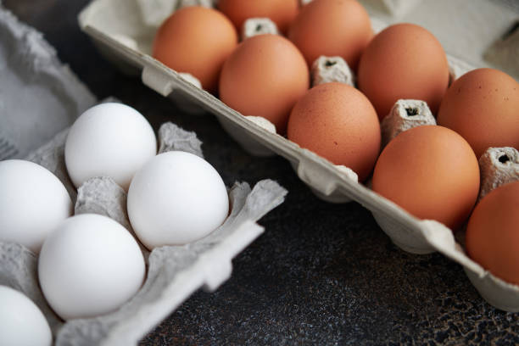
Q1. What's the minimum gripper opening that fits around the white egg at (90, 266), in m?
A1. 0.043 m

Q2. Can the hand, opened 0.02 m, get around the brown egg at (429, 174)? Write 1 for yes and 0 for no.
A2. 0

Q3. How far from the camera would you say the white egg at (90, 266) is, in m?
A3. 0.282 m

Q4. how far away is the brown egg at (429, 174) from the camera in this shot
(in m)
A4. 0.300 m

